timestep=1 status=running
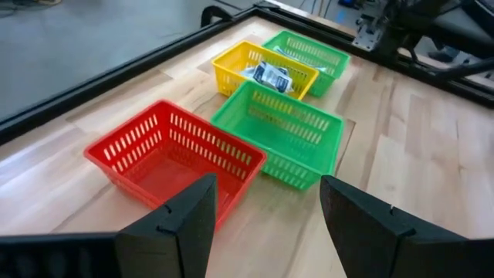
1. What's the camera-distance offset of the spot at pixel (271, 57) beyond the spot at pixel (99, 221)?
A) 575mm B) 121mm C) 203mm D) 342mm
C) 203mm
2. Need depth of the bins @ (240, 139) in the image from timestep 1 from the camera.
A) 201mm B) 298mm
B) 298mm
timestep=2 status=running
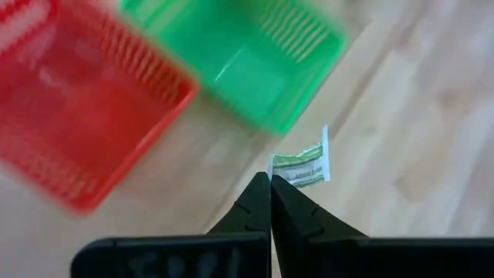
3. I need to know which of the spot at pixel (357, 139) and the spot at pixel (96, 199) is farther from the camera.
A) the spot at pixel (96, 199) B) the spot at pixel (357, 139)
B) the spot at pixel (357, 139)
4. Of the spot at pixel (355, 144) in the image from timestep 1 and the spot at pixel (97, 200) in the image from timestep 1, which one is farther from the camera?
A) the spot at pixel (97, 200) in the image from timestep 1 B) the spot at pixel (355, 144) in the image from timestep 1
B) the spot at pixel (355, 144) in the image from timestep 1
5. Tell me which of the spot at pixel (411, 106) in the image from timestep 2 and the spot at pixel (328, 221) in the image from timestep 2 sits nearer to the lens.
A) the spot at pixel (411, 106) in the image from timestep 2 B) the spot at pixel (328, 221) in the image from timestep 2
B) the spot at pixel (328, 221) in the image from timestep 2
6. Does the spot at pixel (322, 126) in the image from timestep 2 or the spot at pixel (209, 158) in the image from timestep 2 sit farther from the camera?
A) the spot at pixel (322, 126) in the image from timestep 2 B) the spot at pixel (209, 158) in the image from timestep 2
A) the spot at pixel (322, 126) in the image from timestep 2
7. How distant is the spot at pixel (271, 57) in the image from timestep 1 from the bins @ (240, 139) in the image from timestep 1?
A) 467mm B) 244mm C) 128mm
B) 244mm
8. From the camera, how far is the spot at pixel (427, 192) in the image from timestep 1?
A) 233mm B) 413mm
B) 413mm
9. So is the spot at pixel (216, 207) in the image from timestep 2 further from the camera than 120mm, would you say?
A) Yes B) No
A) Yes
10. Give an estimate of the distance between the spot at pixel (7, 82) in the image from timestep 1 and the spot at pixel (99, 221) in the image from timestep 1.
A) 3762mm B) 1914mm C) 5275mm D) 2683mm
B) 1914mm
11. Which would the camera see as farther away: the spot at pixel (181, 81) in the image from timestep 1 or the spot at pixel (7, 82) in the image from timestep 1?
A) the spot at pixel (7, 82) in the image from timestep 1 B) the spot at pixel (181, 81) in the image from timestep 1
A) the spot at pixel (7, 82) in the image from timestep 1
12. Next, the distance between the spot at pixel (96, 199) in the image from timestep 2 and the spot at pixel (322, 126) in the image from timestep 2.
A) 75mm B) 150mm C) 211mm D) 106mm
C) 211mm
